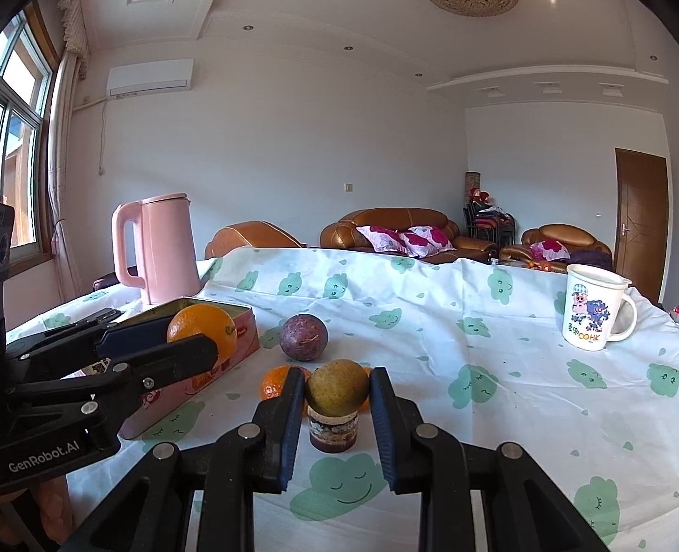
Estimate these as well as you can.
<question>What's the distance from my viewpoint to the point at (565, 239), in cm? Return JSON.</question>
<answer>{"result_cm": 282.2}</answer>
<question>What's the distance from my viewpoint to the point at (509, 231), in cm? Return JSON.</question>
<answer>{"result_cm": 371.7}</answer>
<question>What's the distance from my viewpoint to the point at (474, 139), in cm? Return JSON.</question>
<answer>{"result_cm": 412.5}</answer>
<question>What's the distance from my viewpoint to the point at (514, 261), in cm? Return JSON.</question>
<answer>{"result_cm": 282.5}</answer>
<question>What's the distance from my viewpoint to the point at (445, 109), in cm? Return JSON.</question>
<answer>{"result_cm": 385.1}</answer>
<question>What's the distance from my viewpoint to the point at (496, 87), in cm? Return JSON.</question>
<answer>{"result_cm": 298.6}</answer>
